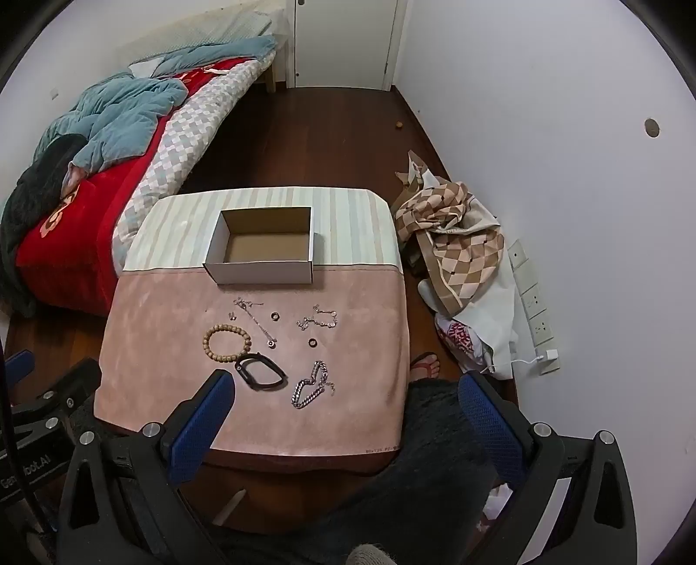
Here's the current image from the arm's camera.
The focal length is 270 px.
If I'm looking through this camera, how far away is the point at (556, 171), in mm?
Around 529 mm.

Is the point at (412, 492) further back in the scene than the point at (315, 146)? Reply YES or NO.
NO.

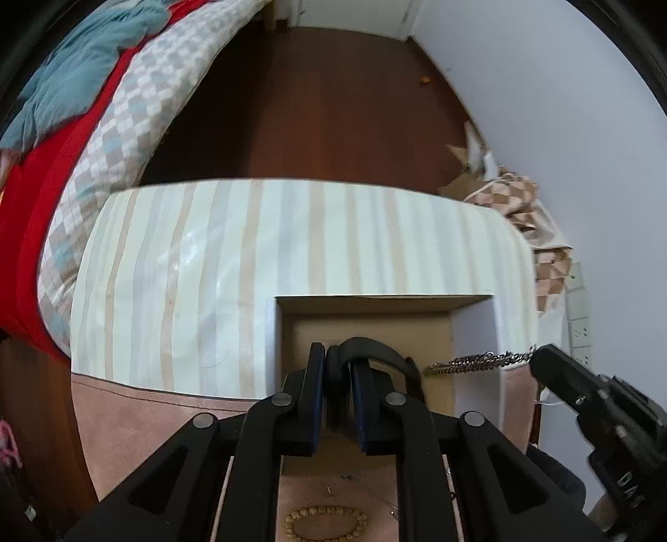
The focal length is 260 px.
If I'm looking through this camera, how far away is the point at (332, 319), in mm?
Around 225 mm.

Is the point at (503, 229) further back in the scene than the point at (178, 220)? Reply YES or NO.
YES.

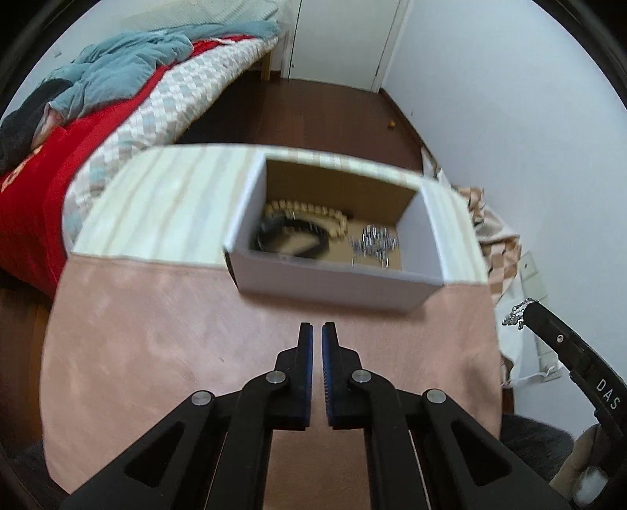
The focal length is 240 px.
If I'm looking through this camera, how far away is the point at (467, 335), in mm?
Around 238 mm.

